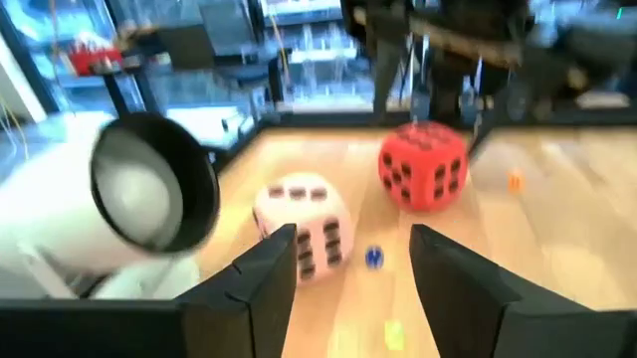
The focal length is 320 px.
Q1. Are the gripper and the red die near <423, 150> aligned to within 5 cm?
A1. No

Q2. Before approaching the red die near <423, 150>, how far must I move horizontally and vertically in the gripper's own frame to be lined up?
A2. Move 10.2 cm right and 3.3 cm down.

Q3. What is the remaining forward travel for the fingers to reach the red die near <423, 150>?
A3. 25.1 cm from the fingertips.

